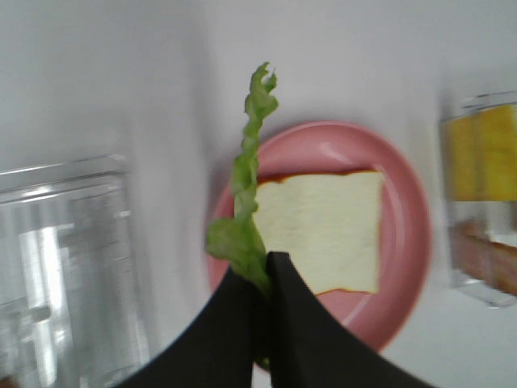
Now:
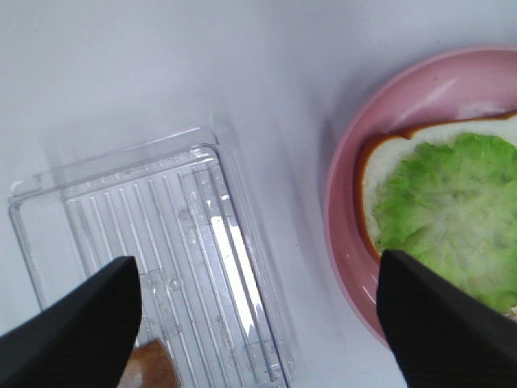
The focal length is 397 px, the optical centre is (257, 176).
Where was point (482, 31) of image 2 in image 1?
[337, 111]
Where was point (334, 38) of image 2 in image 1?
[229, 93]
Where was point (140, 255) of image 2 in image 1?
[3, 280]
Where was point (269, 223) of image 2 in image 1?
[153, 252]
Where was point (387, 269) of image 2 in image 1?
on the gripper
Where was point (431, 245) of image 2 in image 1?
hidden
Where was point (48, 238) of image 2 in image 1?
out of view
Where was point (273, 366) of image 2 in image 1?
out of view
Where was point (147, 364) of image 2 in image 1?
out of view
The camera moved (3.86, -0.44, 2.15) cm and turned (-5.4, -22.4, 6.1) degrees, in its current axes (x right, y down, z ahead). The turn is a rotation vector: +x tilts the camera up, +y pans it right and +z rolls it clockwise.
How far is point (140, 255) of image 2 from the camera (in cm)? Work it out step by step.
Same point in image 1: (3, 280)
Lens distortion: small
Corrected for the turn = (3, 280) rotated by (5.4, 22.4, -6.1) degrees = (196, 244)
Shift in x = 196 - 140 = 56 px
Pixels from centre = 196 - 257 = -61 px
Depth = (focal length * move right - pixels from centre * move ahead) / shift = (397 * 3.86 - (-61) * 2.15) / 56 = (1532.42 - (-131.15)) / 56 = 1663.57 / 56 = 29.7 cm
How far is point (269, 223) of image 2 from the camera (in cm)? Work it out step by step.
Same point in image 1: (153, 252)
Lens distortion: small
Corrected for the turn = (153, 252) rotated by (5.4, 22.4, -6.1) degrees = (317, 214)
Shift in x = 317 - 269 = 48 px
Pixels from centre = 317 - 257 = 60 px
Depth = (focal length * move right - pixels from centre * move ahead) / shift = (397 * 3.86 - 60 * 2.15) / 48 = (1532.42 - 129) / 48 = 1403.42 / 48 = 29.2 cm
